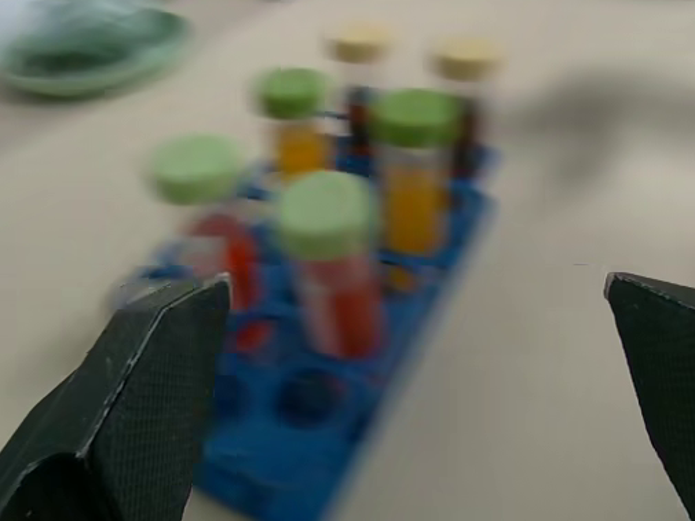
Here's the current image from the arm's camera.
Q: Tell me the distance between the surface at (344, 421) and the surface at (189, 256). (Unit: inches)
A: Around 3.6in.
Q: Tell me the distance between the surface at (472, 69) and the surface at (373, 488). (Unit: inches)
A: Around 7.7in.
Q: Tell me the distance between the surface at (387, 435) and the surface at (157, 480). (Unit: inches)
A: Around 7.1in.
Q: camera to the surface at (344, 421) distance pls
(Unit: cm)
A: About 20.0cm.
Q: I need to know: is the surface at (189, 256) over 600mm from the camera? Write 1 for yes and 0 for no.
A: 0
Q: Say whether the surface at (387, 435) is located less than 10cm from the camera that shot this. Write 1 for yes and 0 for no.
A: 0
